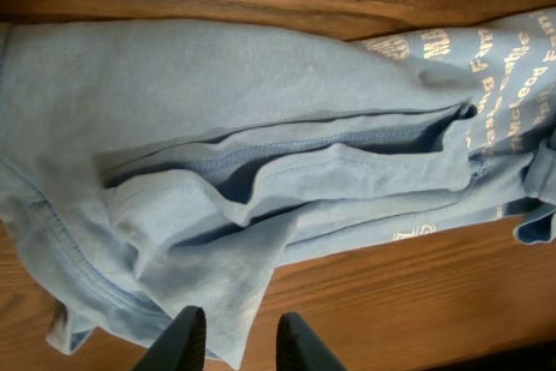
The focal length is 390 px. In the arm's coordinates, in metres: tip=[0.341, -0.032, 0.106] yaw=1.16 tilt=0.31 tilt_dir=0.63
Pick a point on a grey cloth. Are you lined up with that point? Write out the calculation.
Grey cloth: pixel (192, 153)
Spot straight below the gripper: (185, 145)
Error right in the picture ≈ 0.003 m
Error up in the picture ≈ -0.004 m
Picture right, in the arm's axes = (cos(yaw), sin(yaw)) = (cos(1.16), sin(1.16)) = (0.399, 0.917)
Picture up, in the arm's axes = (-sin(yaw), cos(yaw)) = (-0.917, 0.399)
Move = error right · picture right + error up · picture up = 0.003 · (0.399, 0.917) + (-0.004) · (-0.917, 0.399) = (0.005, 0.001) m
Goal = tip + move = (0.341, -0.032) + (0.005, 0.001) = (0.346, -0.031) m
Distance to move = √(0.005² + 0.001²) = 0.005 m
Lined up (within 0.02 m)? 0.005 < 0.02, so yes
